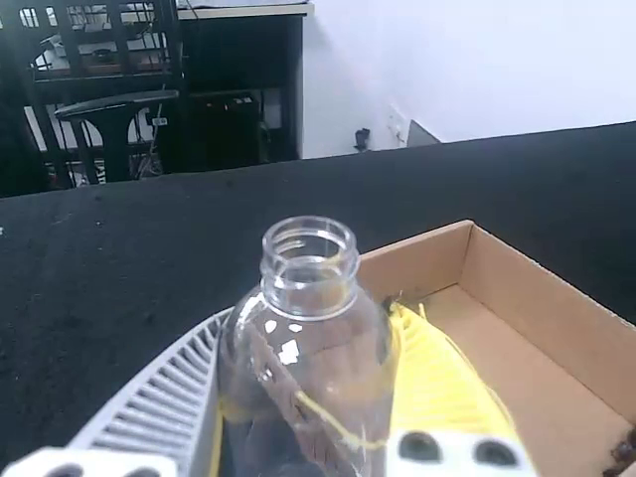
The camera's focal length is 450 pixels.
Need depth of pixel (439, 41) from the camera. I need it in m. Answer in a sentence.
Relative to the camera, pixel (439, 41) sits at a depth of 1.34 m.
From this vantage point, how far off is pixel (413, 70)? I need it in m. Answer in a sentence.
From the viewpoint of this photo, pixel (413, 70) is 1.51 m away.
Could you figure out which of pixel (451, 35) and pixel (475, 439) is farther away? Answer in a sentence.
Between pixel (451, 35) and pixel (475, 439), the object deeper in the scene is pixel (451, 35).
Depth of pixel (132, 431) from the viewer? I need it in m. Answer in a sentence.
The camera sees pixel (132, 431) at a depth of 0.08 m.
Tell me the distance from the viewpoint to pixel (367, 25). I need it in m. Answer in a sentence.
Looking through the camera, pixel (367, 25) is about 1.69 m away.
